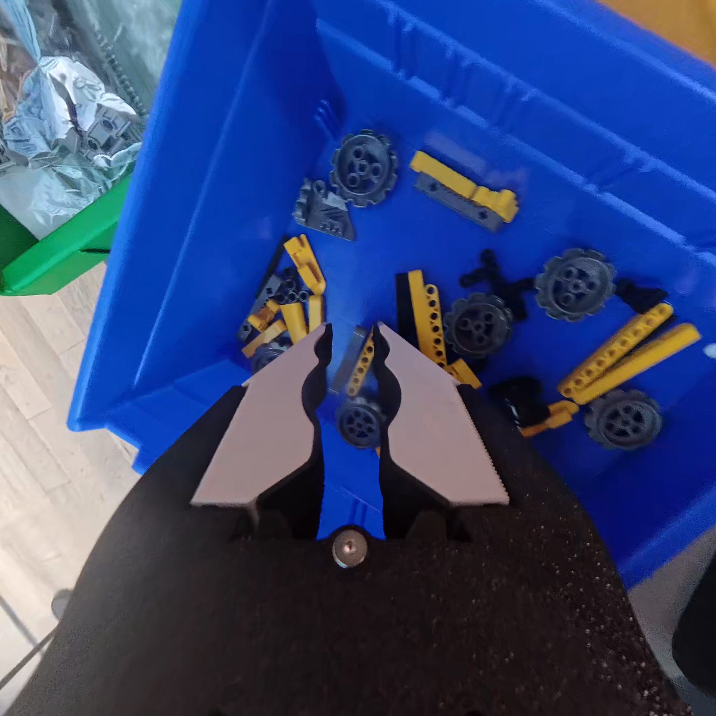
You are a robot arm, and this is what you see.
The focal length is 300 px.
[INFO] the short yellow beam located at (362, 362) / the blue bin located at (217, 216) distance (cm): 11.7
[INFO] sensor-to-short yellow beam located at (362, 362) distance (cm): 20.4
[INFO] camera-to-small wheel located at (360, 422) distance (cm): 20.8
